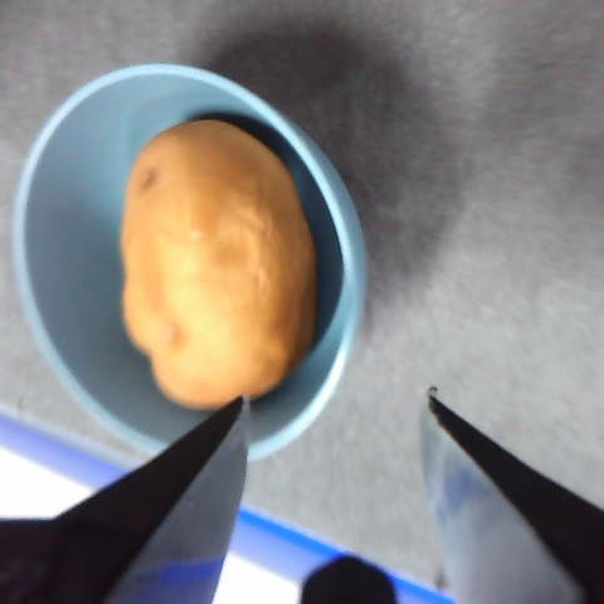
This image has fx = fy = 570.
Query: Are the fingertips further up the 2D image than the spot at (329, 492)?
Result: yes
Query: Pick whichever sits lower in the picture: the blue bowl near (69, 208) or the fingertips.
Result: the fingertips
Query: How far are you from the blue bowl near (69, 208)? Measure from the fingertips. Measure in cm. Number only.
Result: 12.6
